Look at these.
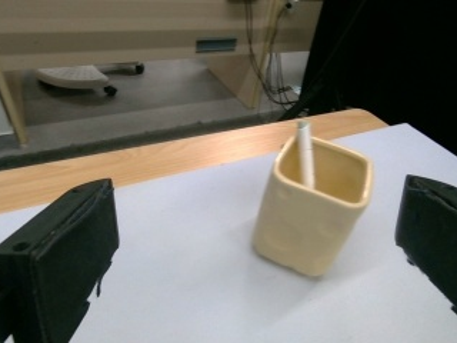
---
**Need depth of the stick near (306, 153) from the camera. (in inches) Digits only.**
11.6

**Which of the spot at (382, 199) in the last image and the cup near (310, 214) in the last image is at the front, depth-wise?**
cup near (310, 214) in the last image

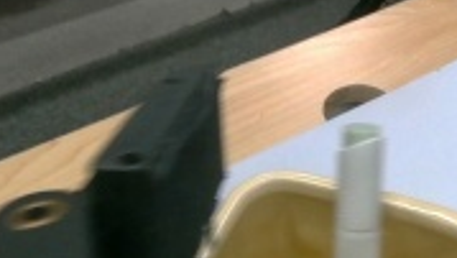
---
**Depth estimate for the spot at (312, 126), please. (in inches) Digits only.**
14.2

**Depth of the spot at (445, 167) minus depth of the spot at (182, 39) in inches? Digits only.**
-45.3

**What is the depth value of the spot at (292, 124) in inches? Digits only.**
14.4

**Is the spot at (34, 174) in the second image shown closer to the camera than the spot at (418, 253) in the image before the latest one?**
No.

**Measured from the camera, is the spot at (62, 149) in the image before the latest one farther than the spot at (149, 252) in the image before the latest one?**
Yes.

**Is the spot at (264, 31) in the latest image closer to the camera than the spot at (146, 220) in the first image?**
No.

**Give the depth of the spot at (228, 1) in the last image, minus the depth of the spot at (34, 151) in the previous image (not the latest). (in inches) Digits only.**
9.6

